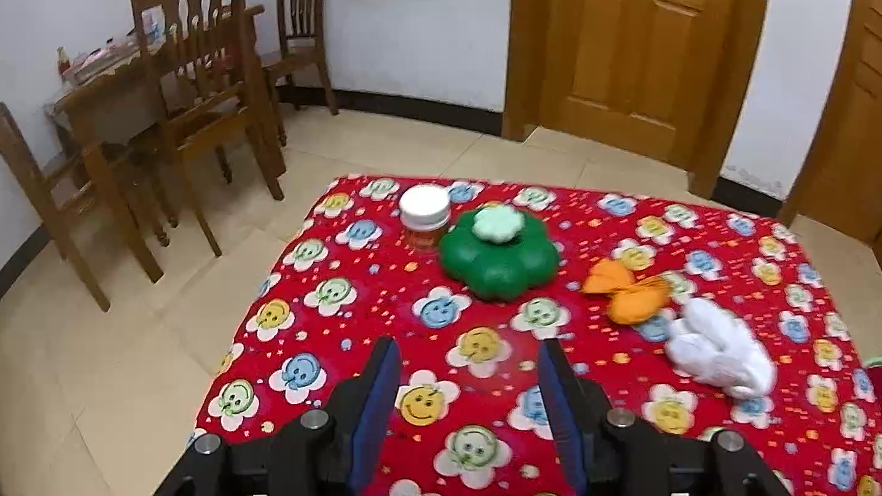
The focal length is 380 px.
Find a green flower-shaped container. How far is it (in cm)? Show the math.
Pixel: (496, 272)
Edges: (439, 252), (559, 260)
Apparent size = sqrt((559 - 439)^2 + (260 - 252)^2) = 120 px
Physical size ≈ 9.3 cm
Depth = focal length * physical size / apparent size = 380 * 9.3 / 120 = 29.5 cm
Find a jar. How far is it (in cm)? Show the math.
Pixel: (424, 205)
Edges: (423, 184), (426, 250)
Apparent size = sqrt((426 - 423)^2 + (250 - 184)^2) = 66 px
Physical size ≈ 5.5 cm
Depth = focal length * physical size / apparent size = 380 * 5.5 / 66 = 31.7 cm
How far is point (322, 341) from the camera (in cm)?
24.6
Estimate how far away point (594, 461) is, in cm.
6.8
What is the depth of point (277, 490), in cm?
5.2
